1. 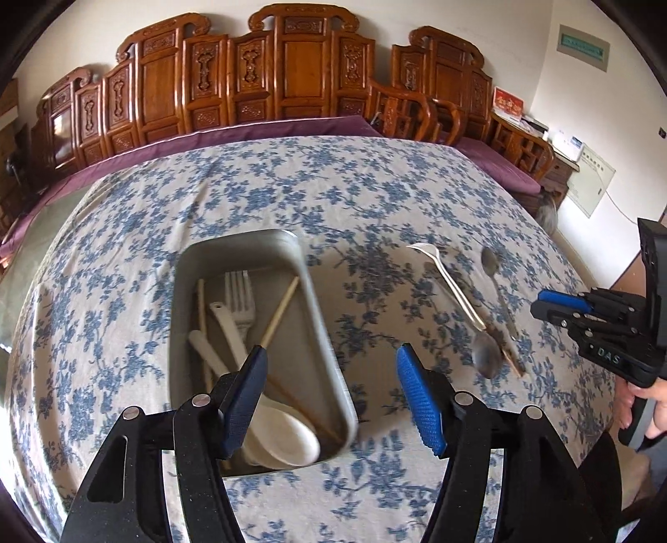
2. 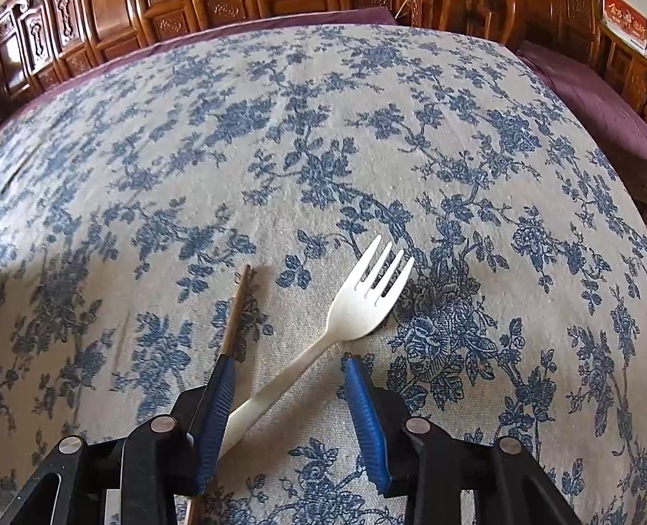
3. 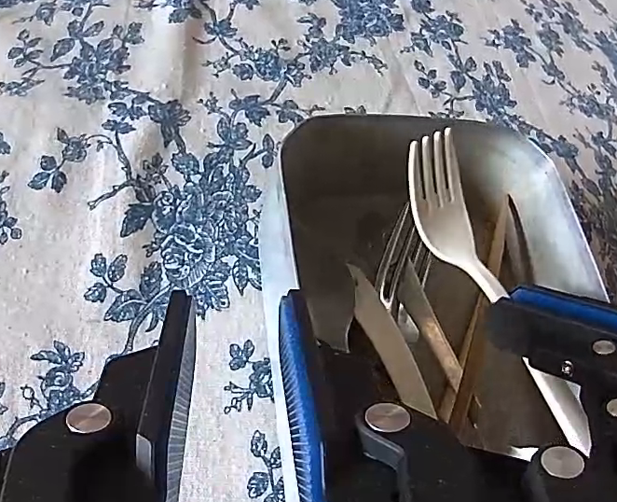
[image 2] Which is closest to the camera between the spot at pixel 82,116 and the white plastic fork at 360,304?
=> the white plastic fork at 360,304
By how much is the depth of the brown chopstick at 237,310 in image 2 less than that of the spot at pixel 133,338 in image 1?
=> 6.4 centimetres
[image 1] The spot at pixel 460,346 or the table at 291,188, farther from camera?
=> the table at 291,188
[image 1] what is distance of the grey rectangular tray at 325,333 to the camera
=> about 18.1 centimetres
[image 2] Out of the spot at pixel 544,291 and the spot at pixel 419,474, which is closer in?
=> the spot at pixel 419,474
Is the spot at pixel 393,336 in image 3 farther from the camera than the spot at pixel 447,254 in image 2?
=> yes
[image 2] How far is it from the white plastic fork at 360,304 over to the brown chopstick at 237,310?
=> about 5.7 centimetres
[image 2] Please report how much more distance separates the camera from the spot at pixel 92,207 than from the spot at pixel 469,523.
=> about 11.0 centimetres
